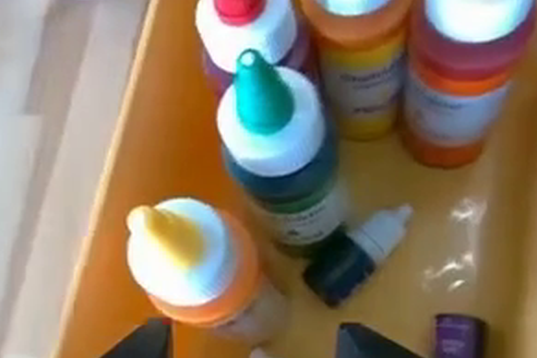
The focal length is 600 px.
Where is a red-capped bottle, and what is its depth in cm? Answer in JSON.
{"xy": [235, 8], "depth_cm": 16.5}
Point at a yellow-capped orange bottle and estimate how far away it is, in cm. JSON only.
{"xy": [192, 268], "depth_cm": 15.4}
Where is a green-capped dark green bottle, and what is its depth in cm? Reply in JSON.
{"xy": [279, 154], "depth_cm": 16.1}
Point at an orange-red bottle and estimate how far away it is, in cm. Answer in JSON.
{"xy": [469, 41], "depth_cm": 16.9}
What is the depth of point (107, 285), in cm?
19.8
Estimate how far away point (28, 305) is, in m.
0.28
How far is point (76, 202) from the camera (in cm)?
28.8
